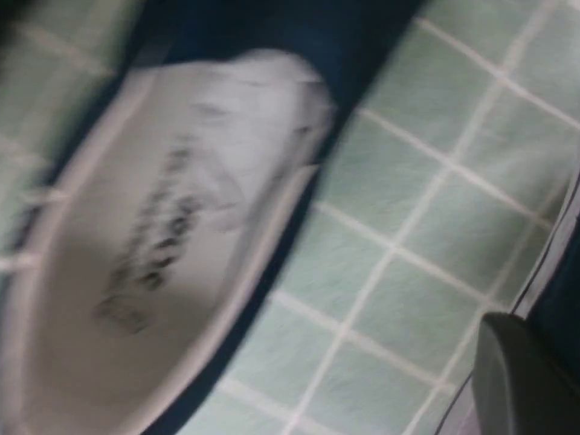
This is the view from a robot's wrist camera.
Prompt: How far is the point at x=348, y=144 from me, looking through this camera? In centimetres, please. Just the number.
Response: 21.7

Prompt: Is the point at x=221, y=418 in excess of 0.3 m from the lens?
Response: No

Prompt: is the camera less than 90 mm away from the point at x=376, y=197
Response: No

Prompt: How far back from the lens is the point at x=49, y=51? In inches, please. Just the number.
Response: 8.0

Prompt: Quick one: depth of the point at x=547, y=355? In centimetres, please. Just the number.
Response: 9.2

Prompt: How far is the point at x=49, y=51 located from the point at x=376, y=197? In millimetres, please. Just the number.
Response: 134

